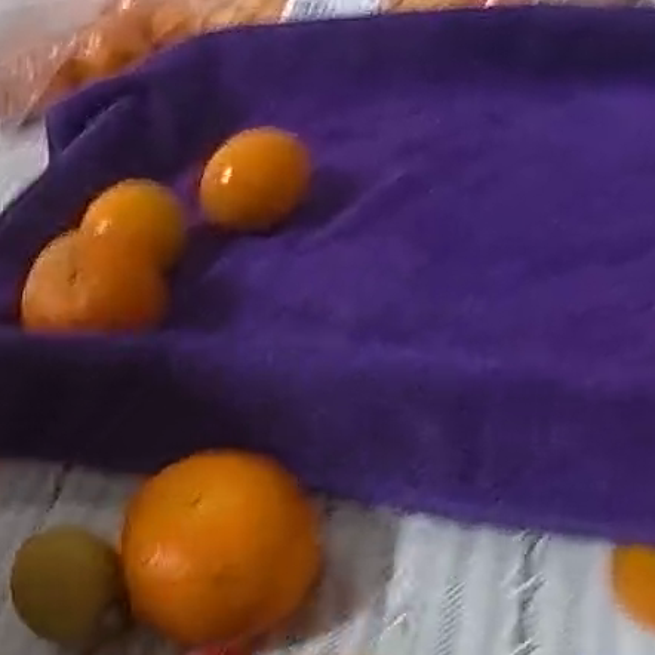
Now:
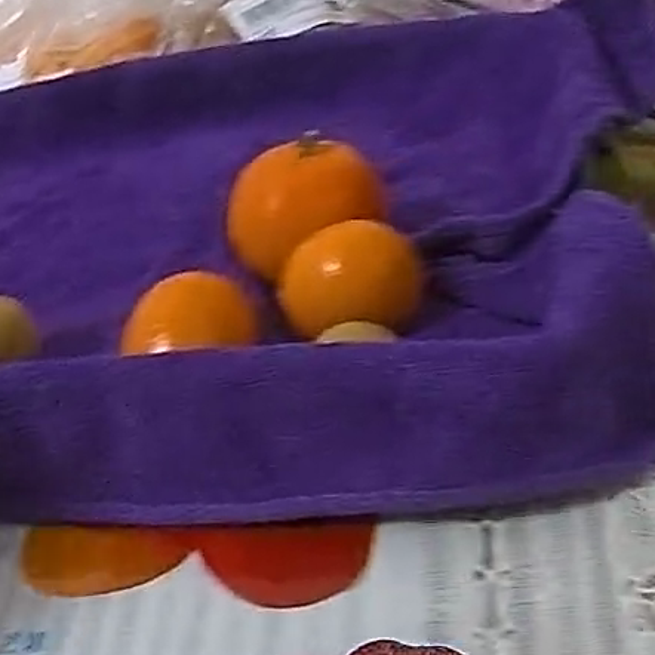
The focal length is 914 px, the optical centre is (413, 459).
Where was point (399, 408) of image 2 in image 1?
out of view
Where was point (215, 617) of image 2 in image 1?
out of view
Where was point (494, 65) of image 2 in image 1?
out of view
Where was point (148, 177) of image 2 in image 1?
[579, 137]
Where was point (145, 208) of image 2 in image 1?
[597, 174]
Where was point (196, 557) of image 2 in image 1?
out of view
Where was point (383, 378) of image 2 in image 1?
out of view
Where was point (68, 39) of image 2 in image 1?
out of view
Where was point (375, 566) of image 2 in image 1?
out of view
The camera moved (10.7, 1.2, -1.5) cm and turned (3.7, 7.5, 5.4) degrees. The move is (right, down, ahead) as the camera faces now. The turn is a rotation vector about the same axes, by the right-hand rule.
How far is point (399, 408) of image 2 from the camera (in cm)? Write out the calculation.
Match in image 1: out of view, so can't triangulate
Depth ≈ 16.7 cm
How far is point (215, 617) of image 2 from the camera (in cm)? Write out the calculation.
Match in image 1: out of view, so can't triangulate
Depth ≈ 17.4 cm
